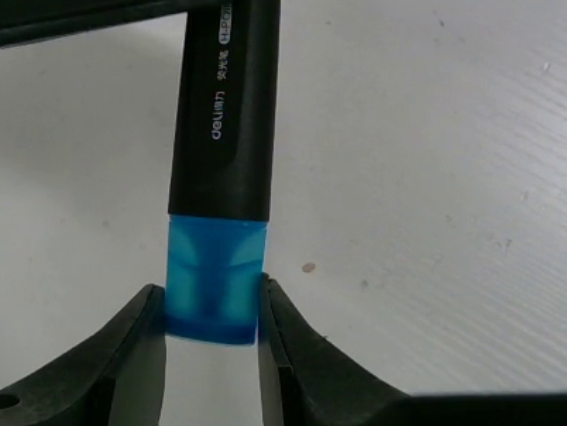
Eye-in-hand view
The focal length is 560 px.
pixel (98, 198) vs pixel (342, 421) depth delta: 236 mm
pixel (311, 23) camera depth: 251 mm
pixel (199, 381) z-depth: 255 mm
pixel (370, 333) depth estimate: 234 mm
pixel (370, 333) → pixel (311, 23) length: 138 mm
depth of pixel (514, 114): 224 mm
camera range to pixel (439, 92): 233 mm
